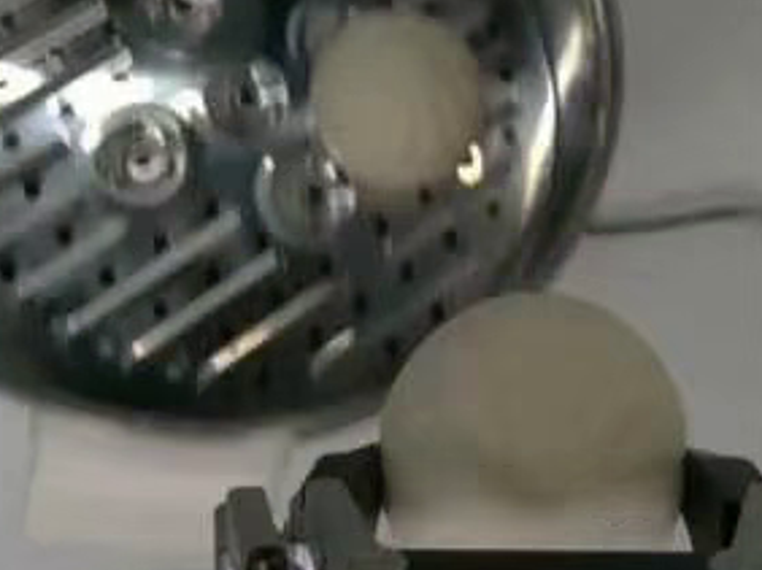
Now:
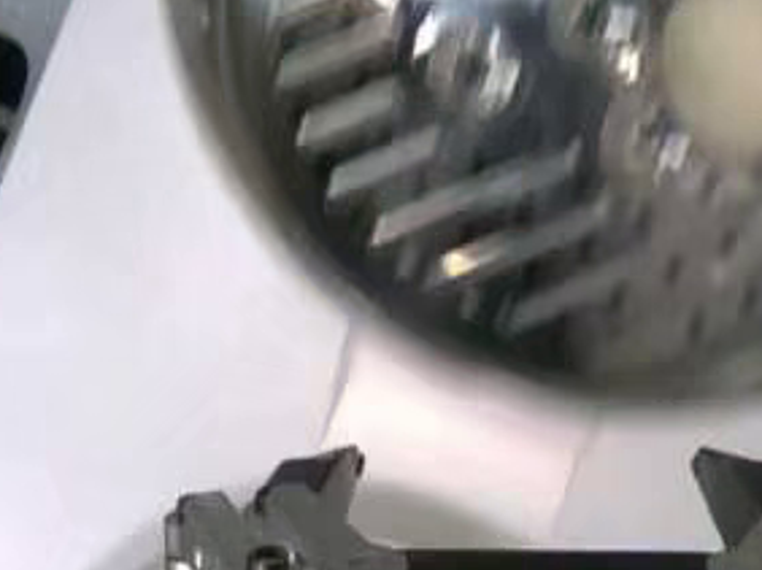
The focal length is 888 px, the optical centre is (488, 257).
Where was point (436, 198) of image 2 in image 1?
[125, 280]
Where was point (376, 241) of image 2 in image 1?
[72, 328]
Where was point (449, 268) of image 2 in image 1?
[150, 339]
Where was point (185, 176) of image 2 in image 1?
out of view
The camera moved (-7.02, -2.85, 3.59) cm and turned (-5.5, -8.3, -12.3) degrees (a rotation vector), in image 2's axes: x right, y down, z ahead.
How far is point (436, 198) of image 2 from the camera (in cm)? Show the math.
Match in image 1: (125, 280)
Lens distortion: small
Without the rotation = (125, 280) rotated by (5.5, 8.3, 12.3) degrees = (277, 135)
Parallax in x = 277 - 436 = -159 px
Pixels from centre = 277 - 488 = -211 px
Depth = (focal length * move right - pixels from centre * move ahead) / parallax = (888 * (-7.02) - (-211) * 3.59) / (-159) = (-6233.76 - (-757.49)) / (-159) = -5476.27 / (-159) = 34.4 cm
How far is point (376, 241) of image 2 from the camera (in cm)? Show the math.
Match in image 1: (72, 328)
Lens distortion: small
Without the rotation = (72, 328) rotated by (5.5, 8.3, 12.3) degrees = (222, 169)
Parallax in x = 222 - 376 = -154 px
Pixels from centre = 222 - 488 = -266 px
Depth = (focal length * move right - pixels from centre * move ahead) / parallax = (888 * (-7.02) - (-266) * 3.59) / (-154) = (-6233.76 - (-954.94)) / (-154) = -5278.82 / (-154) = 34.3 cm
